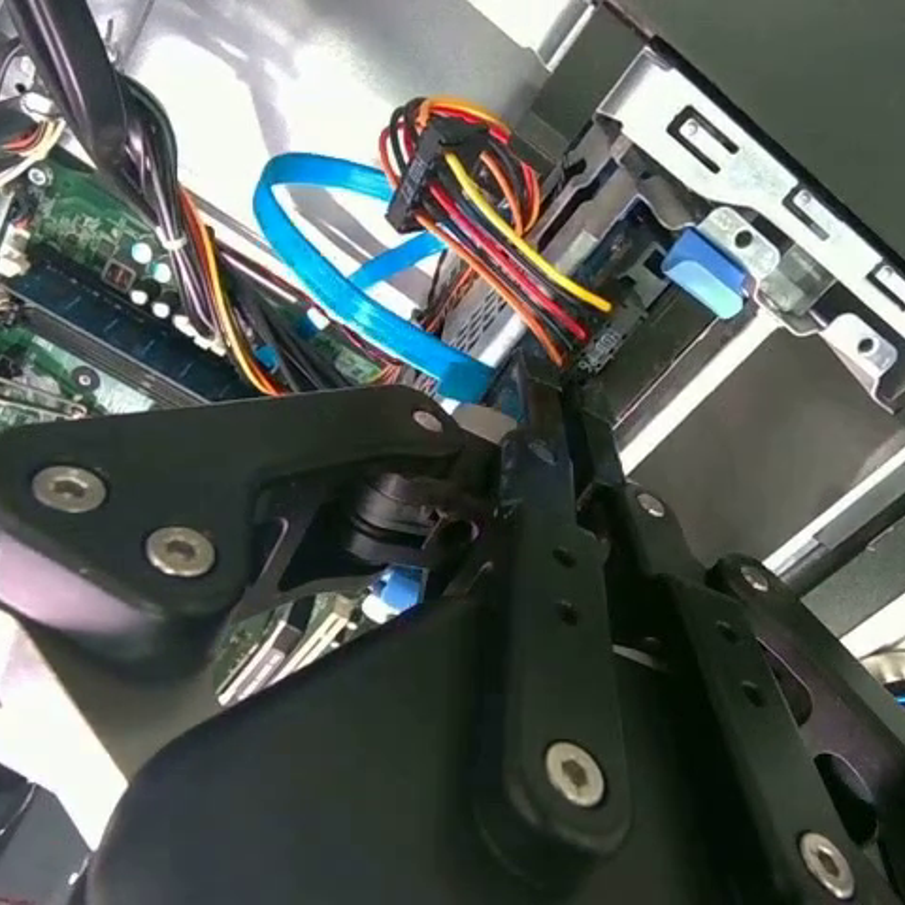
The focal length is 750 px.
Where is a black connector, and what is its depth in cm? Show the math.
Position in the image: (457, 136)
Endpoints: (395, 229), (466, 122)
Size in pixels = √((466 − 395)² + (229 − 122)²) = 128 px
Physical size ≈ 2.5 cm
Distance = focal length × physical size ÷ size in pixels = 750 × 2.5 ÷ 128 = 14.6 cm
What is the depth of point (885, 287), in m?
0.135
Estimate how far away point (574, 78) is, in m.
0.118
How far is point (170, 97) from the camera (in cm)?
27.5
